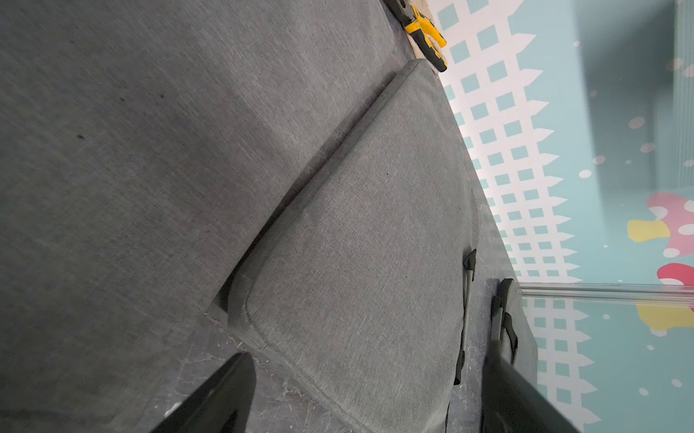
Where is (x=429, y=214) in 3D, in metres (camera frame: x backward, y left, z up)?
(-0.334, -0.103, 0.003)

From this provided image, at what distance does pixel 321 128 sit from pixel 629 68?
0.56 metres

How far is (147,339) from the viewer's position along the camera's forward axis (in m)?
0.12

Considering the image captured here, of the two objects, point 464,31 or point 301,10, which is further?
point 464,31

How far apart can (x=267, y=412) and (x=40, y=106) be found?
0.632 feet

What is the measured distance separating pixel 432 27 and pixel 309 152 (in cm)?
38.4

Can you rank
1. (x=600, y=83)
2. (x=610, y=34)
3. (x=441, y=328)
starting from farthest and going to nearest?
(x=600, y=83) > (x=610, y=34) > (x=441, y=328)

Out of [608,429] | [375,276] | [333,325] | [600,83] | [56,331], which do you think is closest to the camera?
[56,331]

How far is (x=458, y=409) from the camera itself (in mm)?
408

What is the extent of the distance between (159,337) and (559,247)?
89.4 centimetres

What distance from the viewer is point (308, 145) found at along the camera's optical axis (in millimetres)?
203

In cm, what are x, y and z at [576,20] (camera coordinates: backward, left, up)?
(-41.3, -36.8, 29.5)

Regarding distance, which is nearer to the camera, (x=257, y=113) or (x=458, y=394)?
(x=257, y=113)

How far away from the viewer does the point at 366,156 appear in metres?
0.25

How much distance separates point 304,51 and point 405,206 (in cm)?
16.6

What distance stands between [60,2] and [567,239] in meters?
0.92

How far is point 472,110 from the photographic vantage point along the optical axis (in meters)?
0.57

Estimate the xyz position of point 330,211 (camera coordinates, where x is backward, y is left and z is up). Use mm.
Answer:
(-210, 12, 4)

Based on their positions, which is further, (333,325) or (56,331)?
(333,325)

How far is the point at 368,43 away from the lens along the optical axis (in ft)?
0.90

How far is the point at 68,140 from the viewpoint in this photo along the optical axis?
0.11 metres

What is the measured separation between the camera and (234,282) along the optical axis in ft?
0.55

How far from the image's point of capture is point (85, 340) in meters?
0.11
